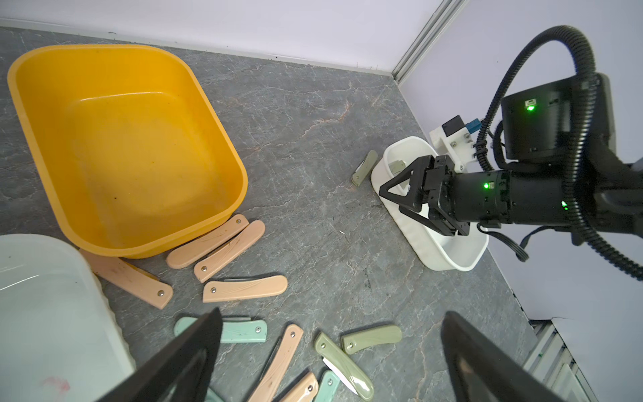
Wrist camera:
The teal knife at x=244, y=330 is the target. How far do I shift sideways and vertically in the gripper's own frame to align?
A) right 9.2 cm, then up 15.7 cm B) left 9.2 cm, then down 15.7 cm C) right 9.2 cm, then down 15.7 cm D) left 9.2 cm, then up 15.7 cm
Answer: B
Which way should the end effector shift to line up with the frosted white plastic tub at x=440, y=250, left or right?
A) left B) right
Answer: B
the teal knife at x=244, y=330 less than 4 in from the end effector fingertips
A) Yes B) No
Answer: B
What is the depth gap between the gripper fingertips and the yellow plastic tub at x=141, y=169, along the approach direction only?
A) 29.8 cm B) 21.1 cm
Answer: B
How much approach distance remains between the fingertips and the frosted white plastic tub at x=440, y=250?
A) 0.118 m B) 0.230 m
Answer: B
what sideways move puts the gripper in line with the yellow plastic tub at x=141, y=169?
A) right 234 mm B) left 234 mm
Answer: B
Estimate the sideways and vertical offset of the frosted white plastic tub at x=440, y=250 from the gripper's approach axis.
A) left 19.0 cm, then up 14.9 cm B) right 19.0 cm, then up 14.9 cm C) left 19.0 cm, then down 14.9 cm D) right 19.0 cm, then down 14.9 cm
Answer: D
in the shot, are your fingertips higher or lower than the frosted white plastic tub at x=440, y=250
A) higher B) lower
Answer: B
